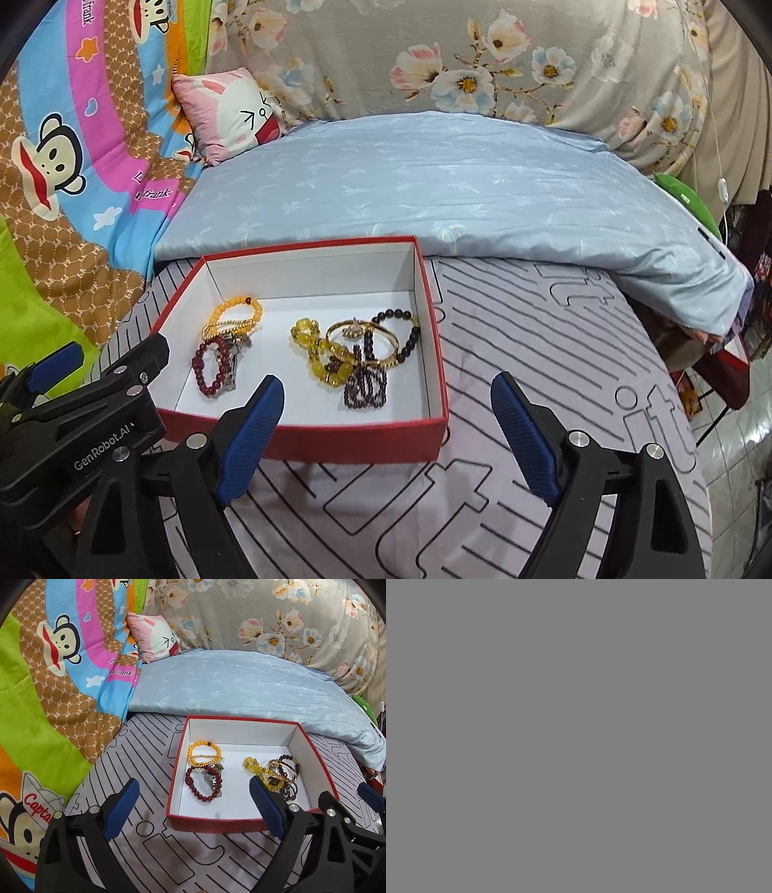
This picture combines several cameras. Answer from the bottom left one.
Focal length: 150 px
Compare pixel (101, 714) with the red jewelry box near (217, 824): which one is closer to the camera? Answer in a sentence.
It's the red jewelry box near (217, 824).

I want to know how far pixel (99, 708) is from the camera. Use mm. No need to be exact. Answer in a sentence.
The camera is 352 millimeters from pixel (99, 708).

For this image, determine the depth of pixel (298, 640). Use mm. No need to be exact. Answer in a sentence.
It's roughly 675 millimeters from the lens.

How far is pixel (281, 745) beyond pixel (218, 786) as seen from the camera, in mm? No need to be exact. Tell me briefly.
Just about 84 millimeters.

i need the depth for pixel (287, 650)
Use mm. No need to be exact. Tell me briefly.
About 772 millimeters from the camera.

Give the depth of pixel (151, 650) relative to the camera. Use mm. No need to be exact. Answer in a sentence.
The camera is 704 millimeters from pixel (151, 650).

